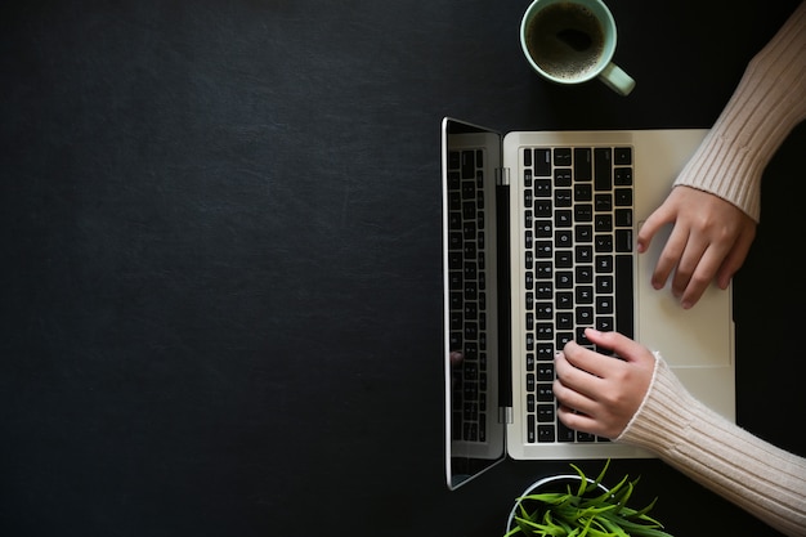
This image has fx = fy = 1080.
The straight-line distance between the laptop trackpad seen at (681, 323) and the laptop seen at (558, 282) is 120 mm.
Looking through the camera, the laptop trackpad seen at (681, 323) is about 998 mm away.
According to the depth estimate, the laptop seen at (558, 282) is 1000 mm from the camera.
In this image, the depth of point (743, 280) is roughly 1021 mm.
